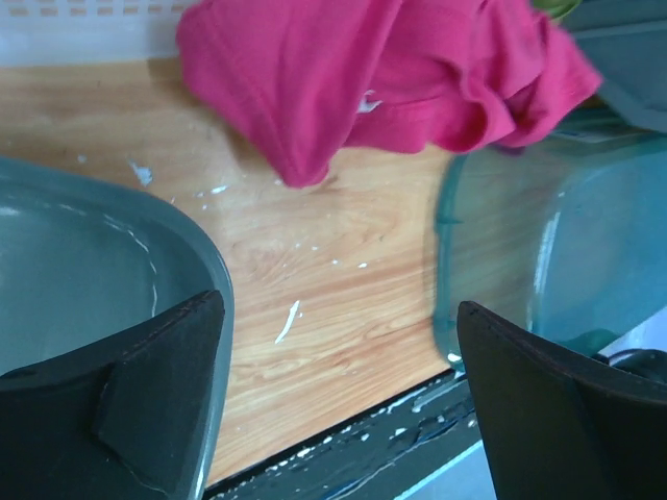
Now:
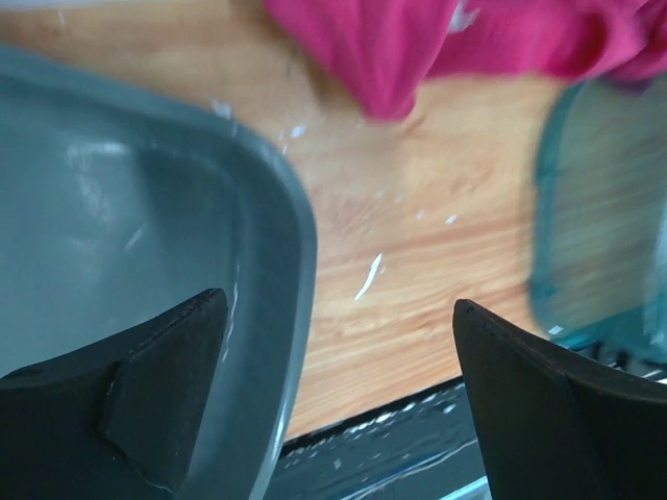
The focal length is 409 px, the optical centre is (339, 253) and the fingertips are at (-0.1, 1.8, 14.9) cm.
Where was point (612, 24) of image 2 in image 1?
[490, 109]
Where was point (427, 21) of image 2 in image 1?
[338, 109]
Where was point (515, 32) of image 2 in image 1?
[412, 118]
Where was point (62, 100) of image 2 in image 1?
out of view
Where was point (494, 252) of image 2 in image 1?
[402, 292]
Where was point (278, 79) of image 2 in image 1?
[199, 140]
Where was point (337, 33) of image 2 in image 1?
[256, 112]
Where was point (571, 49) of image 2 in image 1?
[459, 129]
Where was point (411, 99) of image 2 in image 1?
[325, 167]
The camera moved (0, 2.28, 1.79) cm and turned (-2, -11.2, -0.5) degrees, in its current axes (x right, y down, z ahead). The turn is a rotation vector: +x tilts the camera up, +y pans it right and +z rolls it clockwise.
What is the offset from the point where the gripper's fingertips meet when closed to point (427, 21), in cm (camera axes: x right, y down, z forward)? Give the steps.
In image 1: (338, 109)
Lens distortion: small
With the camera's turn undone = (338, 109) rotated by (2, 11.2, 0.5) degrees = (421, 90)
Parallax in y = 90 - 21 = 69 px
Pixels from centre = 90 - 253 = -163 px
Depth = (focal length · move down - pixels from centre · move ahead) / parallax = (409 · 2.28 - (-163) · 1.79) / 69 = (932.52 - (-291.77)) / 69 = 1224.29 / 69 = 17.7 cm
Right of the camera ≈ 3.9 cm
Down from the camera ≈ -10.2 cm
From the fingertips = (right, down, depth) - fingertips = (3.9, -10.2, 17.7) - (-0.1, 1.8, 14.9) = (4.0, -12.0, 2.8) cm
Would closing now pinch that exact spot? no
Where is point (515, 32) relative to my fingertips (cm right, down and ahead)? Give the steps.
In image 1: (412, 118)
Lens distortion: small
With the camera's turn undone = (412, 118) rotated by (2, 11.2, 0.5) degrees = (502, 95)
Parallax in y = 95 - 32 = 63 px
Pixels from centre = 95 - 253 = -158 px
Depth = (focal length · move down - pixels from centre · move ahead) / parallax = (409 · 2.28 - (-158) · 1.79) / 63 = (932.52 - (-282.82)) / 63 = 1215.34 / 63 = 19.3 cm
Right of the camera ≈ 8.5 cm
Down from the camera ≈ -10.6 cm
From the fingertips = (right, down, depth) - fingertips = (8.5, -10.6, 19.3) - (-0.1, 1.8, 14.9) = (8.6, -12.4, 4.4) cm
Would closing now pinch that exact spot? no
